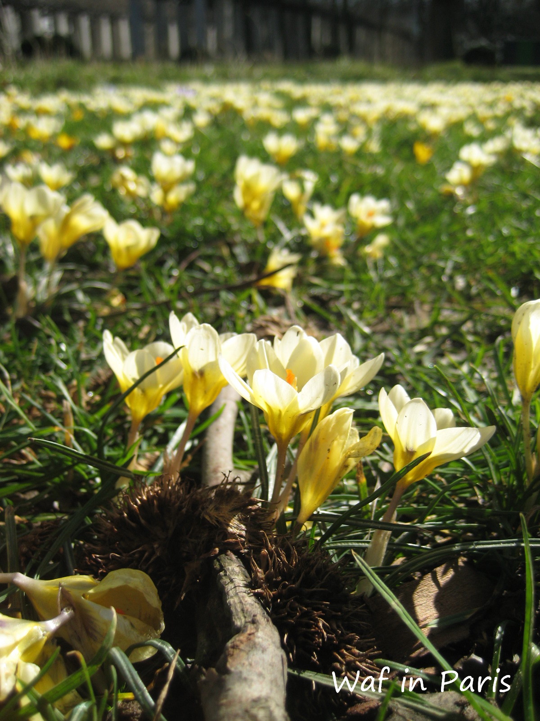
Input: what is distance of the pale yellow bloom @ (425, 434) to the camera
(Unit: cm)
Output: 22.4 centimeters
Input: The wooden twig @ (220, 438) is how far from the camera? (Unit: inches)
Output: 11.5 inches
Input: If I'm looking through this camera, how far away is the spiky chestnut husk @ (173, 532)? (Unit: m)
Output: 0.230 meters
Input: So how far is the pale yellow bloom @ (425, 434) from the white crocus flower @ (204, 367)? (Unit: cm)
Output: 7.2 centimeters
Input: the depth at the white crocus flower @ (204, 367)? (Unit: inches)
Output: 9.6 inches
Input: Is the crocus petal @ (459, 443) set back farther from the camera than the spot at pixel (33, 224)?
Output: no
